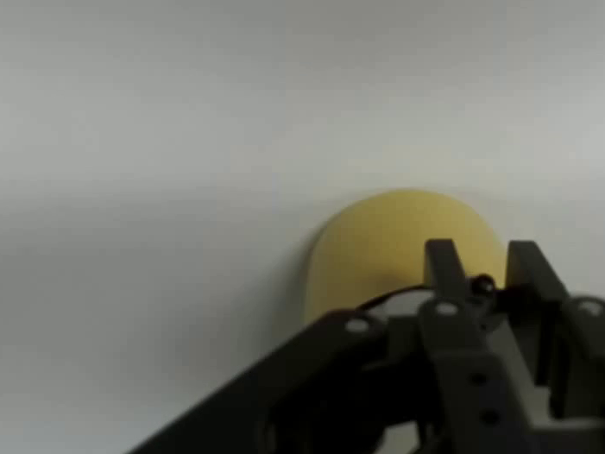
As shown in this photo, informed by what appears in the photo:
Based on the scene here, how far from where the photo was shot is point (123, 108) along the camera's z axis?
0.816ft

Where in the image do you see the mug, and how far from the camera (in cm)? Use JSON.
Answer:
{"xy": [368, 250], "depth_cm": 23.2}

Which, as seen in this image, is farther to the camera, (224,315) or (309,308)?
(224,315)

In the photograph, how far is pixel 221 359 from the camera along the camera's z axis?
303mm

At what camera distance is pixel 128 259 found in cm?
27.9

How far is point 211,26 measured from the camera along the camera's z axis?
9.20 inches

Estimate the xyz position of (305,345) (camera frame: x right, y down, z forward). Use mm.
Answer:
(1, 21, 115)

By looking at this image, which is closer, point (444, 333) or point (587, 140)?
point (444, 333)

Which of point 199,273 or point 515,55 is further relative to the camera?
point 199,273

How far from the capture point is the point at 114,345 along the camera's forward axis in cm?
30.0

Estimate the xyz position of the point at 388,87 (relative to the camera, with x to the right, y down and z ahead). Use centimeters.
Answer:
(3.4, -5.4, 24.2)

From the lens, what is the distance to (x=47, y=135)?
25.5 cm

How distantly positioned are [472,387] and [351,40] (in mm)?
169

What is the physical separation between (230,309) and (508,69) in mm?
158

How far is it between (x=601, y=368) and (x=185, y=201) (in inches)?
7.70

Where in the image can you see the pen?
(483, 285)

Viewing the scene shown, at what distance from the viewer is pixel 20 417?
0.319m

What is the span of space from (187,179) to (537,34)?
0.487 ft

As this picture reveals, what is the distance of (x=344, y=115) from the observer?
0.248 m
